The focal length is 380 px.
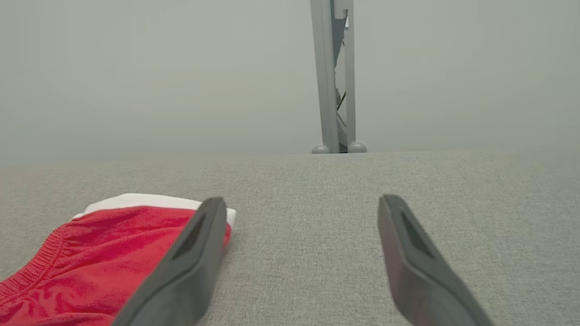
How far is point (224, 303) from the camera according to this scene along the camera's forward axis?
0.278 meters

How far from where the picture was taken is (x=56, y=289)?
10.59 inches

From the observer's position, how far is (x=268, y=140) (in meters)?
0.809

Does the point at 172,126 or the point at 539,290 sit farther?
the point at 172,126

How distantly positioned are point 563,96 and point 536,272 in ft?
1.803

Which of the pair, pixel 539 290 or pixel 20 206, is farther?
pixel 20 206

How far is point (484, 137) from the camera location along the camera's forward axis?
0.738 meters

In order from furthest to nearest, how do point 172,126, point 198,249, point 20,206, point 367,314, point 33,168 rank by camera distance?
point 172,126 > point 33,168 > point 20,206 > point 367,314 > point 198,249

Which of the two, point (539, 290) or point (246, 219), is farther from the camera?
point (246, 219)

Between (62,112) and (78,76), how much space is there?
4.02 inches

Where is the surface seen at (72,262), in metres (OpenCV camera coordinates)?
(-0.164, 0.075, 0.284)

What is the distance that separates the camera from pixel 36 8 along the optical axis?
2.383ft

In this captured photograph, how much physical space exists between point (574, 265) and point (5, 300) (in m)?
0.410

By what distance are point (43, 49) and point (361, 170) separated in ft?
2.298

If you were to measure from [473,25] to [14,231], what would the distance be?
2.364 ft

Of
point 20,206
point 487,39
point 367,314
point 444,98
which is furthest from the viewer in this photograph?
point 444,98

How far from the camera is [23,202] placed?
460mm

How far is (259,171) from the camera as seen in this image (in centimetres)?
46.6

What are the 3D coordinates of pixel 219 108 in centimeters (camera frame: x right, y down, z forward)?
(-14.5, -11.2, 78.5)

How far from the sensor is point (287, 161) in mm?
486

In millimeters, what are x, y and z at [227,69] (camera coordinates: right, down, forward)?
(-122, -182, 742)

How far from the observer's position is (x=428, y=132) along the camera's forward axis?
29.72 inches

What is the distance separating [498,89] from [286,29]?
402mm
